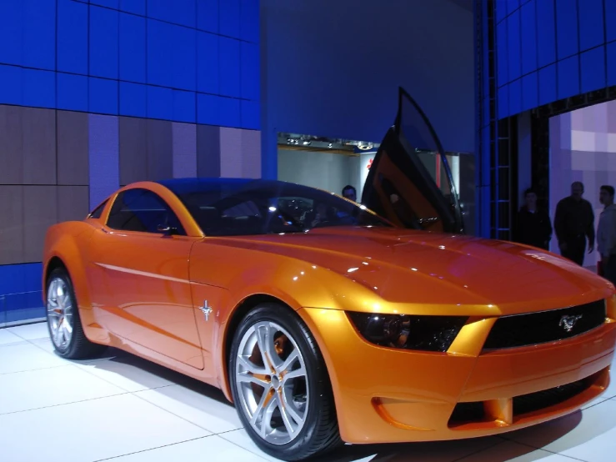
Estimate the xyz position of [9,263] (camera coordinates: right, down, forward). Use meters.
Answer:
(-3.28, 0.36, 6.78)

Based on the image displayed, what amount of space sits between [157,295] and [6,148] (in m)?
4.36

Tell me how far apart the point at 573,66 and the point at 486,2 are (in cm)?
323

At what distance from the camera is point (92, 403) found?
356 cm

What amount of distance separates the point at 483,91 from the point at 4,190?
7.52m

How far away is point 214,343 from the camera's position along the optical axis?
116 inches

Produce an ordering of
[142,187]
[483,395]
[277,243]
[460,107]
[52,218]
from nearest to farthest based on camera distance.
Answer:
[483,395], [277,243], [142,187], [52,218], [460,107]

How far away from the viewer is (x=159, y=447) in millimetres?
2852

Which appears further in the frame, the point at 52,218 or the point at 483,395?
the point at 52,218

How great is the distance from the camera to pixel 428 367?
2.21 m

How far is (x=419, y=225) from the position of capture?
5.28 meters

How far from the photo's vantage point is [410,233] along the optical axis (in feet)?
11.5

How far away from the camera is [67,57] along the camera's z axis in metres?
7.23

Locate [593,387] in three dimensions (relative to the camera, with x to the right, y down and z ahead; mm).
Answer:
(1261, 691, 2729)

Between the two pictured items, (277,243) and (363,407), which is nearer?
(363,407)

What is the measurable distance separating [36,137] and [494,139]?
6800mm

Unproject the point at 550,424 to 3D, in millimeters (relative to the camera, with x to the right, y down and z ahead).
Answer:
(1191, 952, 3029)

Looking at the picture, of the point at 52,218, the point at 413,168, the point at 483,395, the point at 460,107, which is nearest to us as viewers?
the point at 483,395

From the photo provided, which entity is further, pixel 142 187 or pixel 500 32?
pixel 500 32

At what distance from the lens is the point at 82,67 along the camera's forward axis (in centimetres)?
738

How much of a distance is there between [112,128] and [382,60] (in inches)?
266

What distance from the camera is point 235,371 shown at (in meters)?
2.82

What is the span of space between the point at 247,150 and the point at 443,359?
7.38 m
